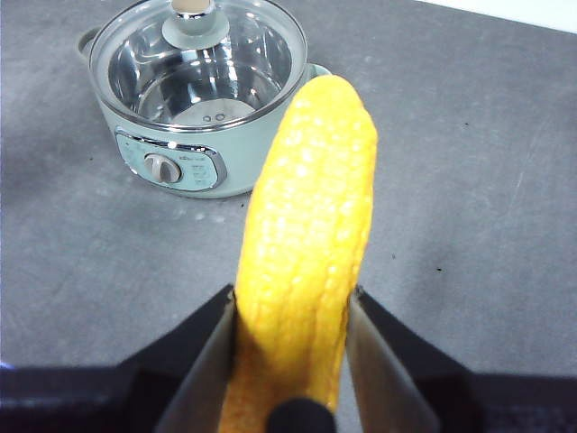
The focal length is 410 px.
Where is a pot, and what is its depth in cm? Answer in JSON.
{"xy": [195, 78], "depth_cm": 55.0}
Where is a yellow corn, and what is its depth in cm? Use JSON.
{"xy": [307, 227], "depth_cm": 10.9}
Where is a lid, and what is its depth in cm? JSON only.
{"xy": [237, 65], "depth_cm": 54.0}
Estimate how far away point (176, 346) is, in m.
0.088
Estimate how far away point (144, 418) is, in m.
0.063
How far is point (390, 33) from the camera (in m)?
0.695
